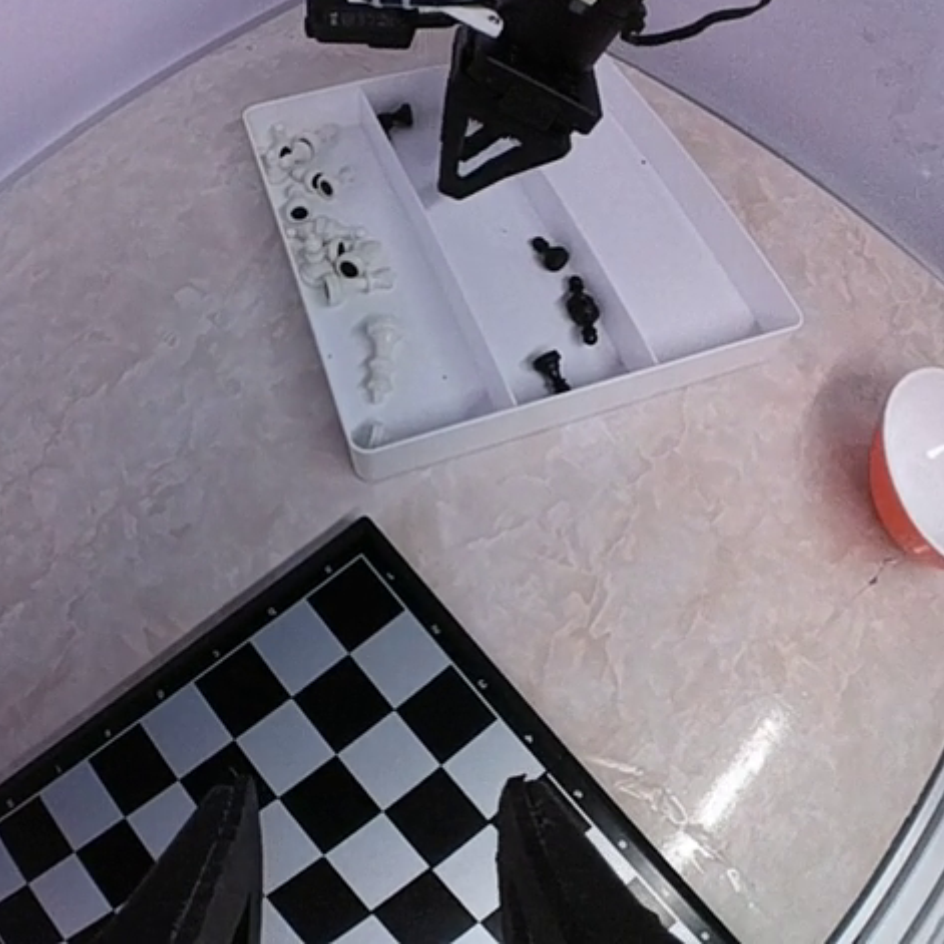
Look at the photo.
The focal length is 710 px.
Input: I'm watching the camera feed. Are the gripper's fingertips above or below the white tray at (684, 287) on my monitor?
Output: below
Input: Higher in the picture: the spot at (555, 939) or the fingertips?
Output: the fingertips
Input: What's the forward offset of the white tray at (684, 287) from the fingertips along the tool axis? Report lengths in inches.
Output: about 13.2in
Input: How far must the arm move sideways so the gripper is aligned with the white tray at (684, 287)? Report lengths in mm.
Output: right by 191mm
